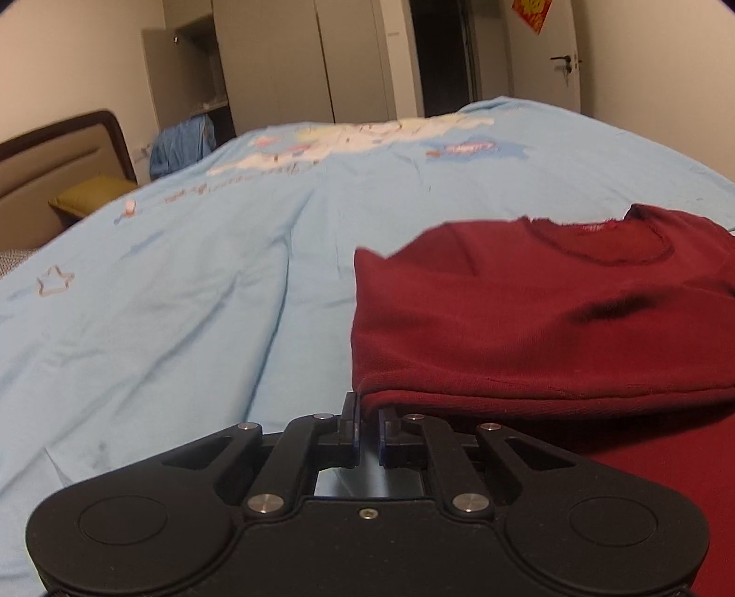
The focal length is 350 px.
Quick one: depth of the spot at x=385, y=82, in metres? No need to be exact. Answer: 2.28 metres
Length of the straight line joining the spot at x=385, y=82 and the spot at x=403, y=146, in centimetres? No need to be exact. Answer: 197 centimetres
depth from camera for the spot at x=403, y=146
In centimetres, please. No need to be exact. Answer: 78 centimetres
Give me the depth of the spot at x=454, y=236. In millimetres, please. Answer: 277 millimetres
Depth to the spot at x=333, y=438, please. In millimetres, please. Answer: 97 millimetres
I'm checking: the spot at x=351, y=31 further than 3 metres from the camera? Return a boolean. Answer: False
